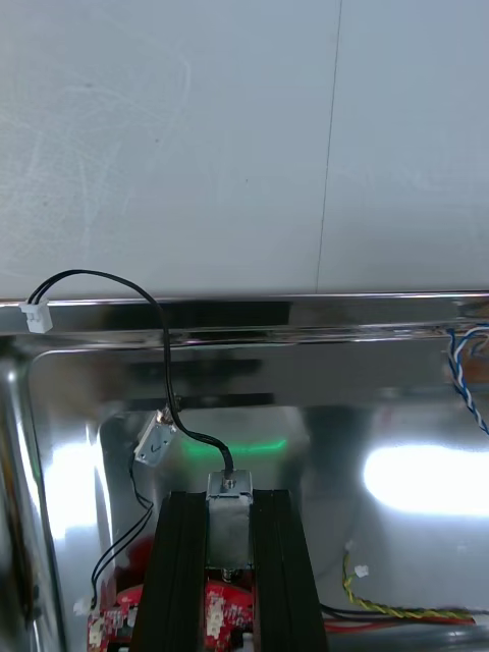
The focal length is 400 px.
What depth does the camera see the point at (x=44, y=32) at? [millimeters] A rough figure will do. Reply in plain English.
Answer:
The depth is 137 mm.
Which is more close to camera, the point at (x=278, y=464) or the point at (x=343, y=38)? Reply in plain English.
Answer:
I'd say the point at (x=343, y=38).
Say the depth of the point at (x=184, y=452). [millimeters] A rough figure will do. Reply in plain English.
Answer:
Looks like 185 mm.
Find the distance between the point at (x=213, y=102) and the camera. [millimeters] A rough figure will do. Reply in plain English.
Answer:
Looks like 148 mm.
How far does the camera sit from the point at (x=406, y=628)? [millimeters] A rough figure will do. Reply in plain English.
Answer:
232 mm.
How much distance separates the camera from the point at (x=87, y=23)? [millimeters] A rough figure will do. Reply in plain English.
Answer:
Estimated at 137 mm.
